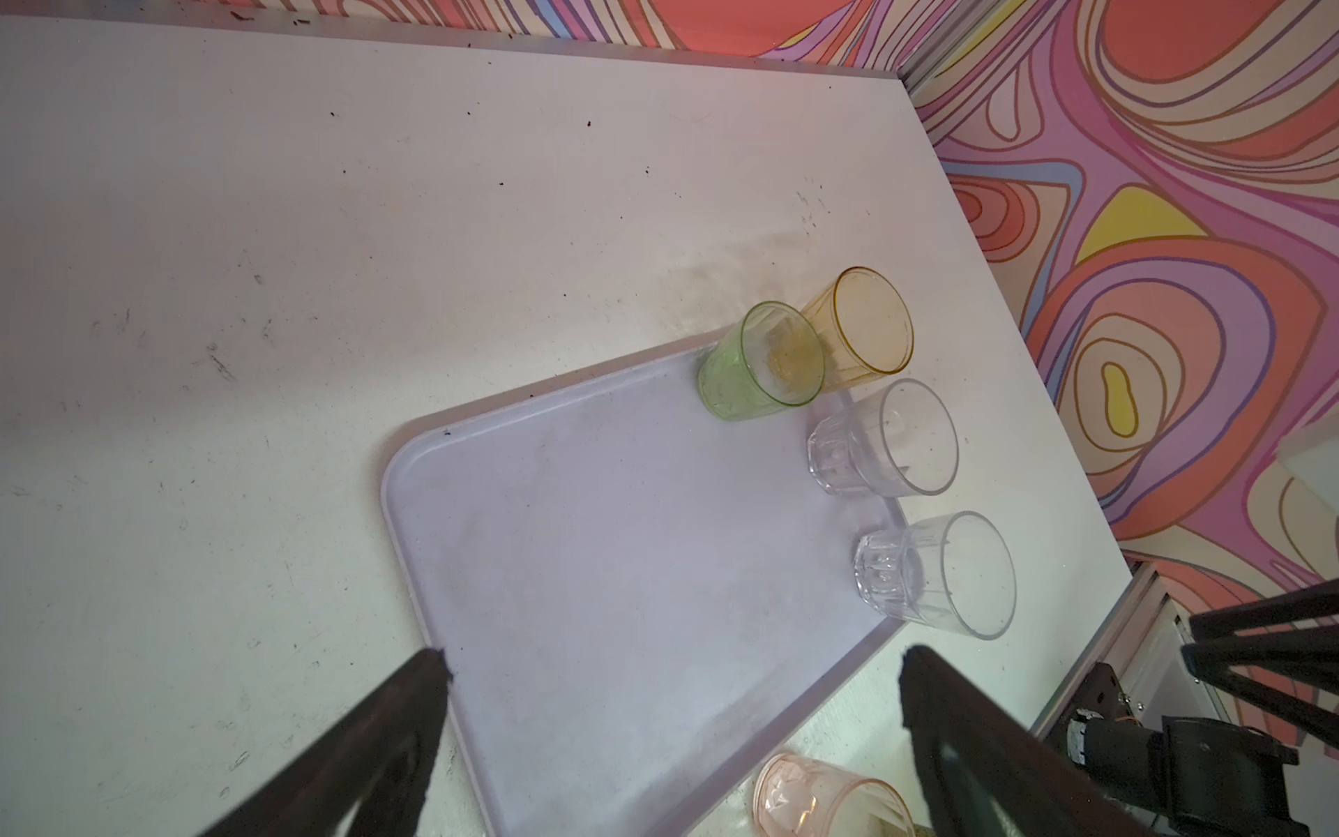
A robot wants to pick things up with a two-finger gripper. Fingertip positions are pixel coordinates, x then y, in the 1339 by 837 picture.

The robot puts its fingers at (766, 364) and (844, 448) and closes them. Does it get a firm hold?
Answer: No

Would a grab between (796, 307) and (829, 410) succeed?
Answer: No

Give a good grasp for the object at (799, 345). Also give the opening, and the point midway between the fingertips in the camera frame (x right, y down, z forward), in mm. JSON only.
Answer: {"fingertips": [[729, 312], [790, 424]], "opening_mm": 90, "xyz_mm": [65, -29, 350]}

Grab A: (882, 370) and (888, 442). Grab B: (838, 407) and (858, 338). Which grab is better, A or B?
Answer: A

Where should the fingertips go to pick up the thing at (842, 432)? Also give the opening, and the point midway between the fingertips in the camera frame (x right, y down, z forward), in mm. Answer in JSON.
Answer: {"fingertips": [[877, 386], [895, 505]], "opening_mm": 90, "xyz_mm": [170, 25, 373]}

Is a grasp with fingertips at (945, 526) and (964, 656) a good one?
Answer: No

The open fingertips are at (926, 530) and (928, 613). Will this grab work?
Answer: No

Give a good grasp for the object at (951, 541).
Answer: [[928, 511], [945, 639]]

